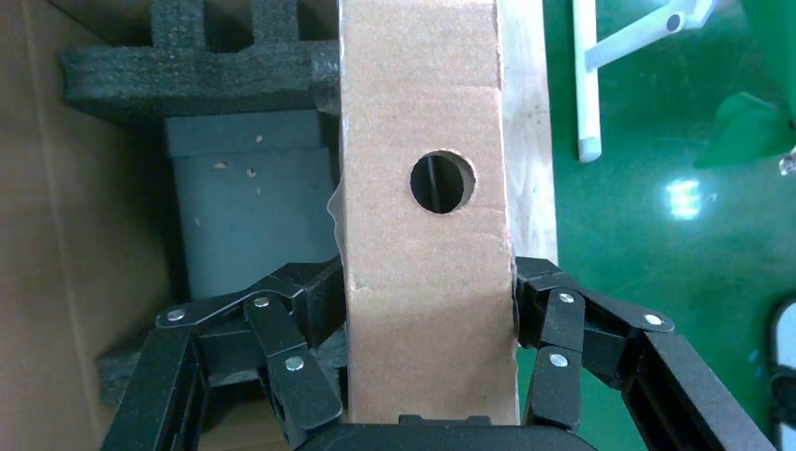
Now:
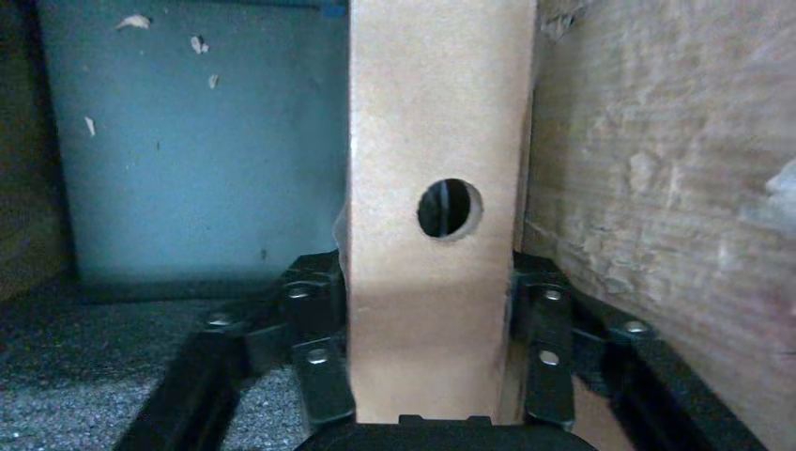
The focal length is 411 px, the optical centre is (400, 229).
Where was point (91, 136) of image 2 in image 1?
[198, 226]
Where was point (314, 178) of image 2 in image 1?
[318, 235]
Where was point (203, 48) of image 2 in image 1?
[253, 174]
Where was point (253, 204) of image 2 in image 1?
[285, 254]
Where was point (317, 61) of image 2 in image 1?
[314, 172]
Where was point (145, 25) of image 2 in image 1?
[223, 167]
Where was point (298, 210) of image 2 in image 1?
[310, 255]
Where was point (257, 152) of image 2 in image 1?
[285, 225]
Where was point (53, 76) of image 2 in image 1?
[180, 198]
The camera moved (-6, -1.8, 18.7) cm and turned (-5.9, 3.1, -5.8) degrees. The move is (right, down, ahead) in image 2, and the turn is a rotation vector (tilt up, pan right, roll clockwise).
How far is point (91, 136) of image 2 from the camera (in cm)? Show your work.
In image 1: (198, 226)
Lens distortion: small
With the camera's turn undone = (198, 226) rotated by (5.9, -3.1, 5.8) degrees = (171, 160)
Shift in x = 171 - 91 = 80 px
Pixels from centre = 171 - 400 = -229 px
Depth = (focal length * move right - pixels from centre * move ahead) / shift = (411 * (-6) - (-229) * 18.7) / 80 = (-2466 - (-4282.3)) / 80 = 1816.3 / 80 = 22.7 cm
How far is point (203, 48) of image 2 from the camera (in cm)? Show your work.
In image 1: (253, 174)
Lens distortion: small
With the camera's turn undone = (253, 174) rotated by (5.9, -3.1, 5.8) degrees = (233, 112)
Shift in y = 112 - 48 = 64 px
Pixels from centre = 112 - 229 = -117 px
Depth = (focal length * move down - pixels from centre * move ahead) / shift = (411 * (-1.8) - (-117) * 18.7) / 64 = (-739.8 - (-2187.9)) / 64 = 1448.1 / 64 = 22.6 cm
